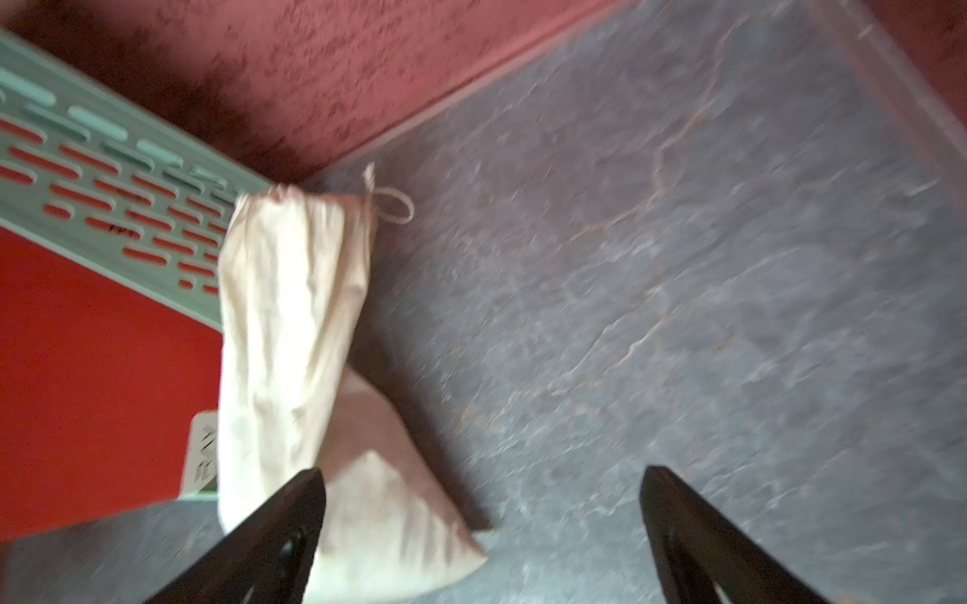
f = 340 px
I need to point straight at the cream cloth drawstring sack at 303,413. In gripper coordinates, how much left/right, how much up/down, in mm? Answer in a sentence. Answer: Move the gripper 111 mm to the left and 71 mm down.
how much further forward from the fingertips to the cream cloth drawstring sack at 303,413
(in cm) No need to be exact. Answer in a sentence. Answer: Along the tool axis, the cream cloth drawstring sack at 303,413 sits beyond the tool tip by 10 cm.
